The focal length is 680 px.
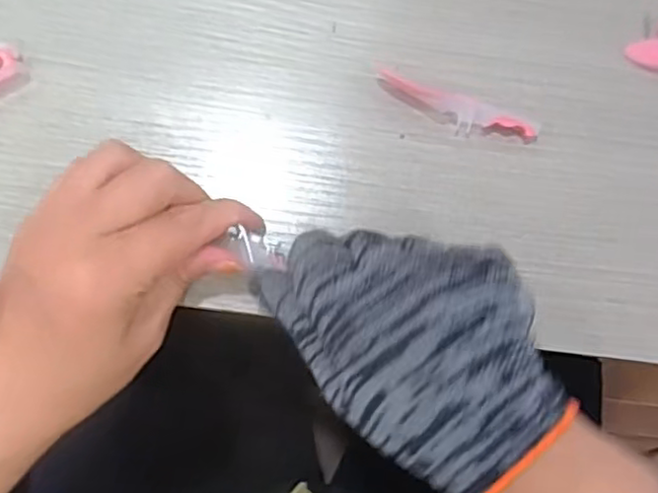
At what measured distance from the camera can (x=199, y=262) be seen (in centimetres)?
27.9

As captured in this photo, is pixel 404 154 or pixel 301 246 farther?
pixel 404 154

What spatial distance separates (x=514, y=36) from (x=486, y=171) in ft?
0.221

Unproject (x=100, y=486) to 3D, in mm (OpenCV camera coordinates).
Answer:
(-172, 184, 526)

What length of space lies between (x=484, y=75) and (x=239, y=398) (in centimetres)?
35.4

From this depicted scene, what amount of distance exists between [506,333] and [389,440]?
6.0 cm

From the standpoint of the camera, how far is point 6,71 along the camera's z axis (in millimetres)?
316

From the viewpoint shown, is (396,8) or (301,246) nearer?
(301,246)

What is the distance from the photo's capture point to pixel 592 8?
1.099ft

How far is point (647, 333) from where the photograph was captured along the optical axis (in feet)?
1.018

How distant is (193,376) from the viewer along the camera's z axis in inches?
22.31

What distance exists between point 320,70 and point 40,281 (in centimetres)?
15.6

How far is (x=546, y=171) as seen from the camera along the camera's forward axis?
12.68 inches

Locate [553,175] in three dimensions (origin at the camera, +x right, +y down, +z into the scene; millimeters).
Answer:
(109, -34, 322)

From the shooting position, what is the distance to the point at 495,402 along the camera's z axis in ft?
0.808

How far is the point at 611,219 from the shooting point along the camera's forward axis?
321 mm

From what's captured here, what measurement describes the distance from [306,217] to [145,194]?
7.8 centimetres

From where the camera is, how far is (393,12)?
1.084 feet

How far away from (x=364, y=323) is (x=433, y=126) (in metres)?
0.122

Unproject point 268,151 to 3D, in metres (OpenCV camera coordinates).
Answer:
(-0.026, -0.044, 0.320)
